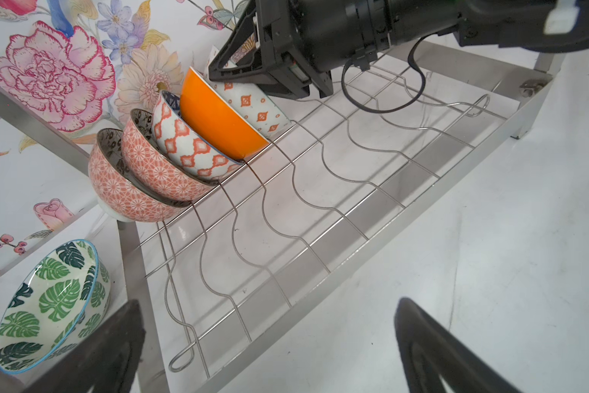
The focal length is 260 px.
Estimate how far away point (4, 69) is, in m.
0.337
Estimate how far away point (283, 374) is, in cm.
20.6
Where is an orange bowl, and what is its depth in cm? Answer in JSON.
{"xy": [213, 119], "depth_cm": 23.9}
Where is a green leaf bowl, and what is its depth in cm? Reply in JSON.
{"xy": [58, 307], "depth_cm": 31.4}
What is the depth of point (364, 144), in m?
0.298
